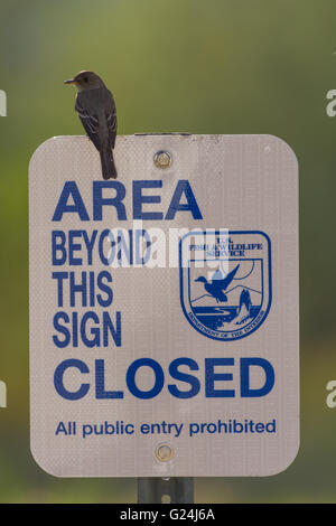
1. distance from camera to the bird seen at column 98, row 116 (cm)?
125.9 centimetres.
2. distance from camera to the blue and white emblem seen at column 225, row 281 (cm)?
121.9 centimetres.
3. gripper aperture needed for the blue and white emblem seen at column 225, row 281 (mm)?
My estimate is 93 millimetres.
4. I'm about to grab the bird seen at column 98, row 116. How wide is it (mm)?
Probably around 39 millimetres.
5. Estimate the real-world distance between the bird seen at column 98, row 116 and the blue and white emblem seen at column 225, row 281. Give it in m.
Around 0.223 metres.
